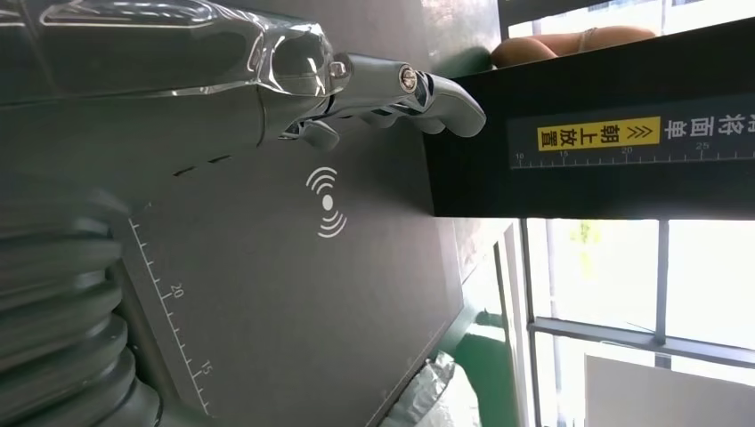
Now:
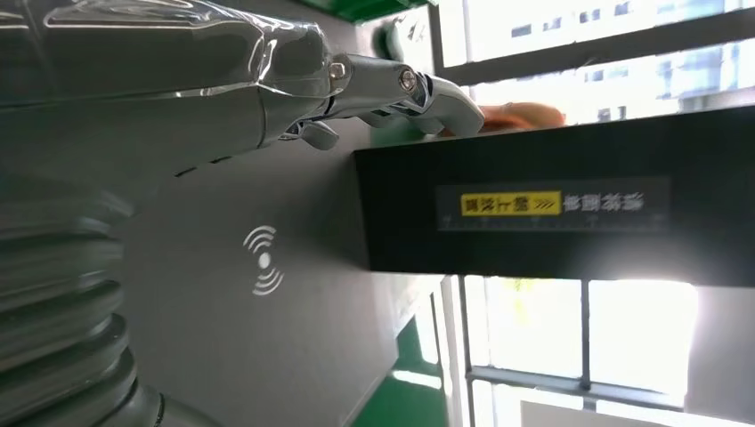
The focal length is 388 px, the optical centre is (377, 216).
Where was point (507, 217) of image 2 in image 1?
[592, 150]
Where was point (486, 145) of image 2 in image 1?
[569, 67]
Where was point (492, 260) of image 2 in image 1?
[573, 200]
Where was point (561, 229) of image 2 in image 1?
[660, 161]
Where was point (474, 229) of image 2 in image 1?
[551, 165]
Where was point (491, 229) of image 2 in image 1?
[572, 165]
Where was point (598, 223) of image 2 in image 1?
[710, 152]
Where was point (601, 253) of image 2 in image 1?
[712, 188]
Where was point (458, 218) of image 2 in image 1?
[534, 154]
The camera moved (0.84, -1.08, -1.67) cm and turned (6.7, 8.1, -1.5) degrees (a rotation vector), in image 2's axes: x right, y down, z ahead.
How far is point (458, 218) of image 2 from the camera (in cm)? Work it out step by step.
Same point in image 1: (534, 154)
Lens distortion: small
Without the rotation = (534, 154) rotated by (-6.7, -8.1, 1.5) degrees = (473, 205)
Parallax in x = 473 - 458 = 15 px
Pixels from centre = 473 - 377 = 96 px
Depth = (focal length · move right - pixels from centre · move ahead) / parallax = (388 · 0.84 - 96 · (-1.67)) / 15 = (325.92 - (-160.32)) / 15 = 486.24 / 15 = 32.4 cm
